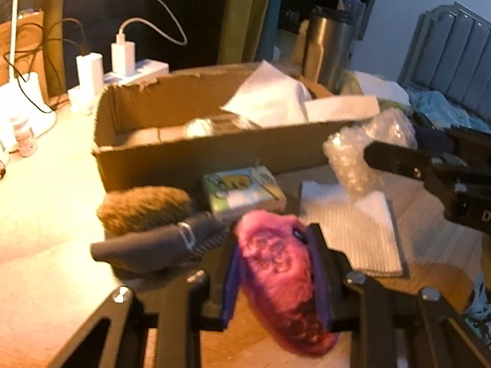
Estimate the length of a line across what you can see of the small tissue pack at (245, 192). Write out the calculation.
Actual size ~ 6.3 cm
Edges: (208, 200), (278, 185)
Apparent size = sqrt((278 - 208)**2 + (200 - 185)**2) = 72 px
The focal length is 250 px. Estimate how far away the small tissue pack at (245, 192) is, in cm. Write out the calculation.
Depth = focal length * actual size / apparent size = 250 * 6.3 / 72 = 21.9 cm
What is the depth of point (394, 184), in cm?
29.6
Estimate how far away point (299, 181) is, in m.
0.270
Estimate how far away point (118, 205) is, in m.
0.137
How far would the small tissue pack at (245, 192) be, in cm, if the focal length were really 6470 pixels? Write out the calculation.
Depth = focal length * actual size / apparent size = 6470 * 6.3 / 72 = 566.1 cm
